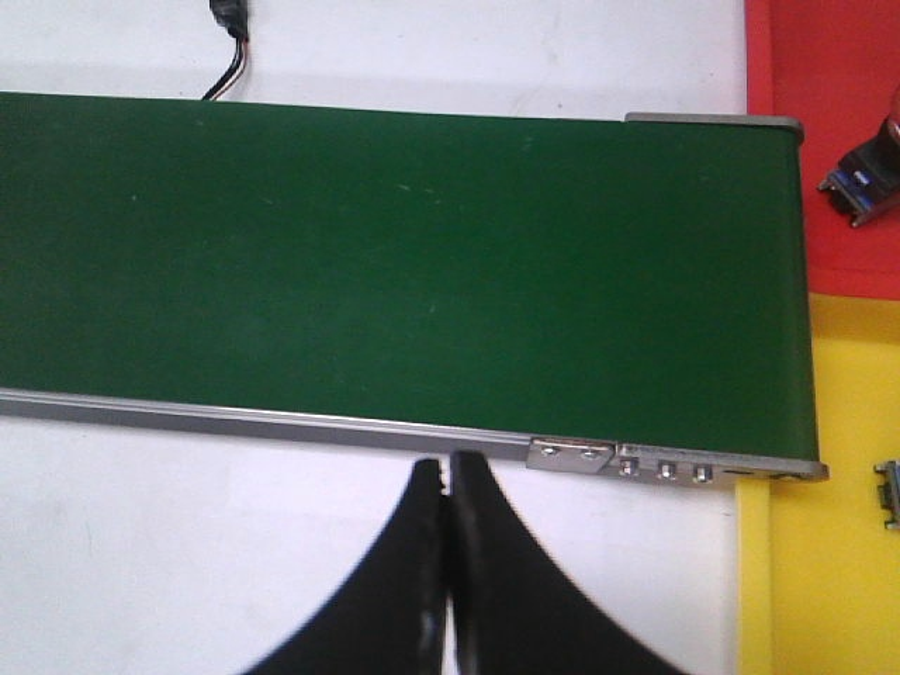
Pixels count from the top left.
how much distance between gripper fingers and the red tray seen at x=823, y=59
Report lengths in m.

About 0.410 metres

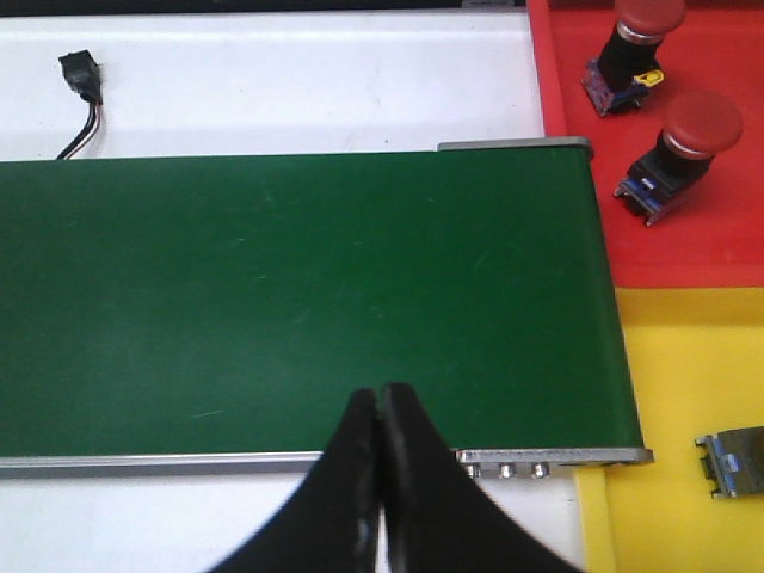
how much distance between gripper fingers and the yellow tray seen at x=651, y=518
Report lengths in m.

About 0.237 metres

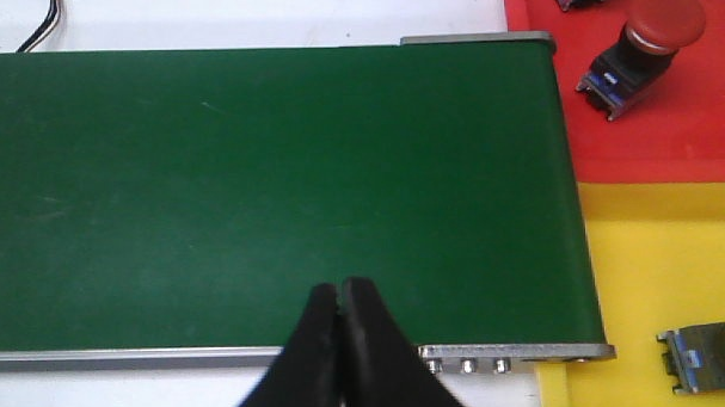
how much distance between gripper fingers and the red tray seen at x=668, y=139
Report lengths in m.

About 0.310 metres

